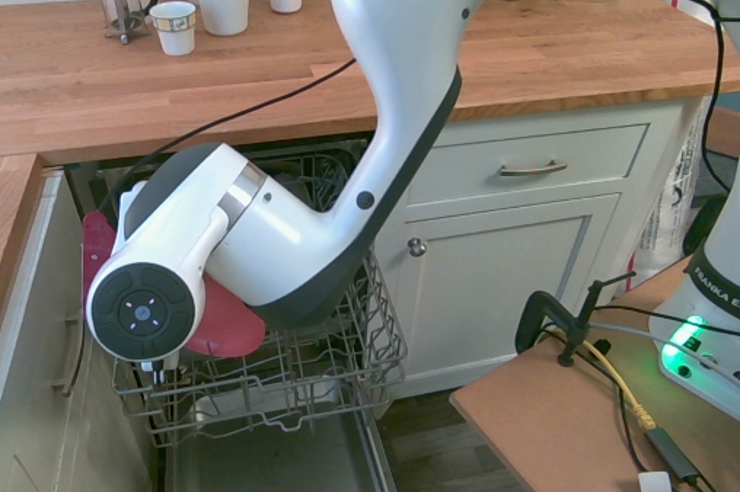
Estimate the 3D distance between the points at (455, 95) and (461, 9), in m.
0.06
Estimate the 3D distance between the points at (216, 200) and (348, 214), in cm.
10.2
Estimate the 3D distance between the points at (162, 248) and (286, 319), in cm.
12.1
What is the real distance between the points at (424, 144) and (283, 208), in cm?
12.3
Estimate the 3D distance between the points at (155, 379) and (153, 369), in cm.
1.4
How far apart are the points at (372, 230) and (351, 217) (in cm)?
1.9
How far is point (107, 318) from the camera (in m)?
0.39
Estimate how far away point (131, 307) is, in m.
0.39
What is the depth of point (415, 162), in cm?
42.5
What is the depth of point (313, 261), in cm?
45.1
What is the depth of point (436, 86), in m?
0.40
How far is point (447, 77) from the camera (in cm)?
40.0
